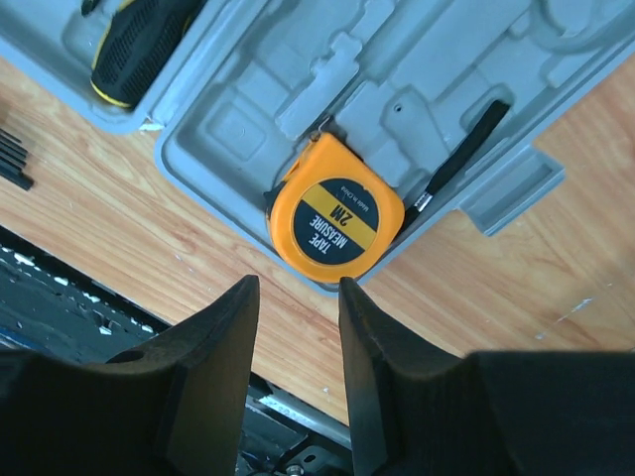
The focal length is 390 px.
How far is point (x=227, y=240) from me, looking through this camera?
217 millimeters

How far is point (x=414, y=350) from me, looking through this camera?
79 millimeters

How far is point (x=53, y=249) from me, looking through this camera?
220 millimeters

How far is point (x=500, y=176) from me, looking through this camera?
168 millimeters

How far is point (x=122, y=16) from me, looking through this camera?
141 millimeters

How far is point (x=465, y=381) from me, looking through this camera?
36 millimeters

